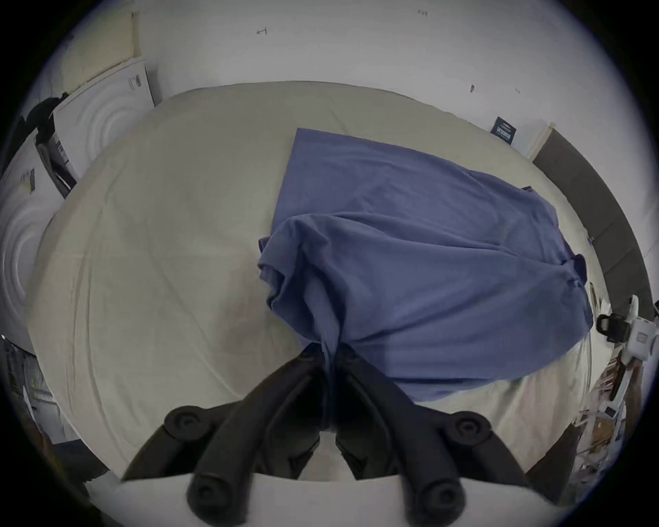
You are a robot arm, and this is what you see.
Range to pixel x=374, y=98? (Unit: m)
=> roughly 0.461 m
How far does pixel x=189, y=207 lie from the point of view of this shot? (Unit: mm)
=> roughly 168 mm
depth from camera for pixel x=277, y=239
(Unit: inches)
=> roughly 6.1 in
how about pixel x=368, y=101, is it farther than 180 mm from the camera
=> yes
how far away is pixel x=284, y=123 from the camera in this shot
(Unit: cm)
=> roughly 27.4 cm
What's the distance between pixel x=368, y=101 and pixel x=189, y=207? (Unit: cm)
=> roughly 55.8 cm
